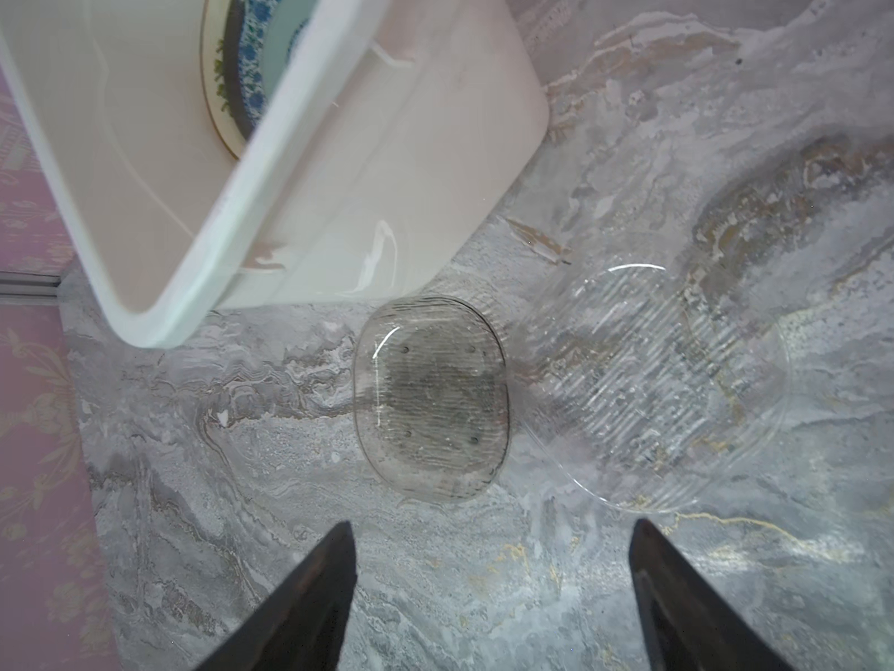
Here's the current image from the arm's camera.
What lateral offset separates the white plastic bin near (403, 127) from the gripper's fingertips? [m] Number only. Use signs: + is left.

0.035

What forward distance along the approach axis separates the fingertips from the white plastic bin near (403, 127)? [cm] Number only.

11.7

